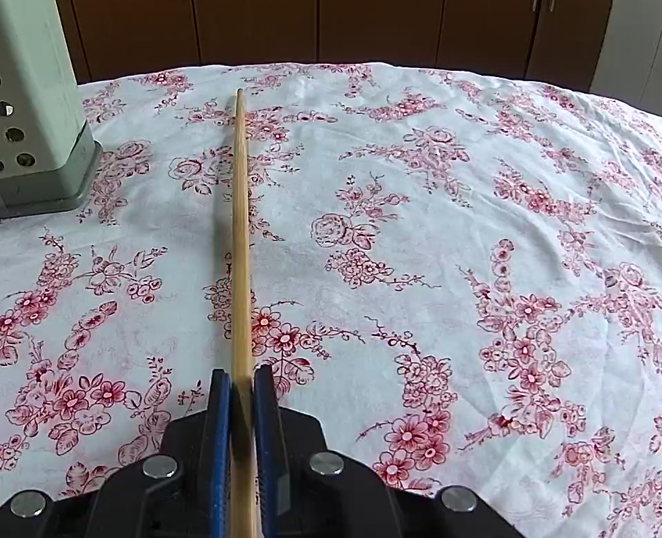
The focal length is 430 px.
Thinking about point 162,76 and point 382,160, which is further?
point 162,76

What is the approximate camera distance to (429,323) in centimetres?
14.9

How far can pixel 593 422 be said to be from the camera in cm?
12.6

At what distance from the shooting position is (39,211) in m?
0.167

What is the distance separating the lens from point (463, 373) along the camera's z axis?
13.6cm

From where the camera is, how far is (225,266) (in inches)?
6.19

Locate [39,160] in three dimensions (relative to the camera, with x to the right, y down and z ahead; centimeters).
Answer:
(-12.4, -4.9, 15.1)

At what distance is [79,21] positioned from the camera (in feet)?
3.172

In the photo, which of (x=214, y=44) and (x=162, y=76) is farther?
(x=214, y=44)

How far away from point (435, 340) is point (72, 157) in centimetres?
17.3

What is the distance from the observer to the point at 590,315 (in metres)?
0.158

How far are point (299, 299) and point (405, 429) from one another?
0.058 m

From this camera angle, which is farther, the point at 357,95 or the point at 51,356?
the point at 357,95

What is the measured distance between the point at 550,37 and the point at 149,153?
5.215ft

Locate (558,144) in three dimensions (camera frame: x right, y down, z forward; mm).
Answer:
(159, -82, 255)

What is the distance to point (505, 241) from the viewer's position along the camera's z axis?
0.604 ft

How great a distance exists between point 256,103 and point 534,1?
1.432 meters

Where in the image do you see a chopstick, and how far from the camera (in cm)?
(240, 241), 15.9 cm
